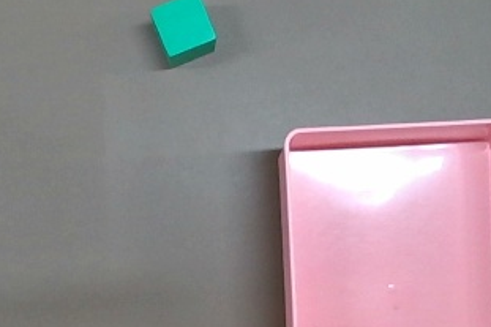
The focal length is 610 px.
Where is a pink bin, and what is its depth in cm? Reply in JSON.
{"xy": [420, 226], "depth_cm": 63.9}
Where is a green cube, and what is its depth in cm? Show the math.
Pixel: (182, 21)
Edge pixels: (173, 1), (196, 58)
Apparent size = sqrt((196 - 173)^2 + (58 - 1)^2) = 61 px
Real size ≈ 5.7 cm
Distance = focal length * real size / apparent size = 610 * 5.7 / 61 = 57.0 cm
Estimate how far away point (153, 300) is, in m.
0.641
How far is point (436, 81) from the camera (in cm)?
62.9
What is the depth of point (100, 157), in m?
0.631
